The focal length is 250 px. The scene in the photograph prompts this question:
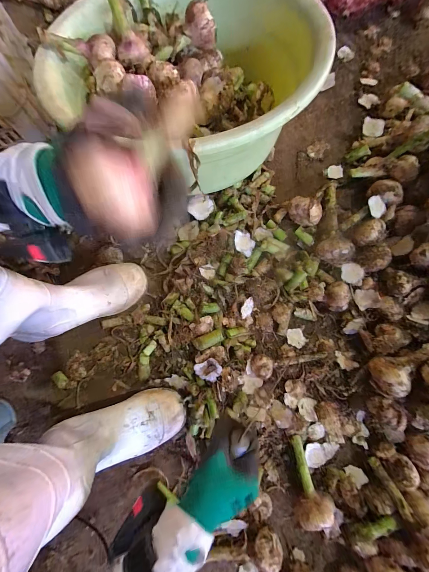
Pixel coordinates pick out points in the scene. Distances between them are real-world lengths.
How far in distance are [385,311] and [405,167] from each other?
279mm

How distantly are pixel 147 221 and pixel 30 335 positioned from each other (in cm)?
37.0

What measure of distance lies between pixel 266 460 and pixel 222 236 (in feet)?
1.397

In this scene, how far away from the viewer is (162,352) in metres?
0.477

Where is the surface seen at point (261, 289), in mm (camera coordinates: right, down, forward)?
(90, 7, 476)

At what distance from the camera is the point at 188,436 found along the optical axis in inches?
17.34

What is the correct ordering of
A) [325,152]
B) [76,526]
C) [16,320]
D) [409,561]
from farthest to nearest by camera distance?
1. [325,152]
2. [76,526]
3. [409,561]
4. [16,320]

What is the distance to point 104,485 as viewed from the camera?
1.494 feet

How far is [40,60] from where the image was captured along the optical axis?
1.309 ft

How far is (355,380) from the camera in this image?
469 millimetres

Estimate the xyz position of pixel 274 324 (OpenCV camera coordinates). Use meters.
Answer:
(0.118, 0.076, 0.490)

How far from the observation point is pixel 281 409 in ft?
1.454

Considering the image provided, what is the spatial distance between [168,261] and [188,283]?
7.5cm

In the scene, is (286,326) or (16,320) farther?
(286,326)

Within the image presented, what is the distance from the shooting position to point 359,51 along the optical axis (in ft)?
2.045

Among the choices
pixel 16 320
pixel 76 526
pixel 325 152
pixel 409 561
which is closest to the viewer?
pixel 16 320

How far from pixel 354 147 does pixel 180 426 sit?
66.3cm

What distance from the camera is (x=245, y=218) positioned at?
0.510m

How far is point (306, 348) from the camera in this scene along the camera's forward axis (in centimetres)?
48.7

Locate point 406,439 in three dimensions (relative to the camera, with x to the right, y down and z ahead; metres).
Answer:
(0.339, 0.271, 0.439)

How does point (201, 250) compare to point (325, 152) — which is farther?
point (325, 152)

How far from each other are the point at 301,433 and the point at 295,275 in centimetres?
28.6
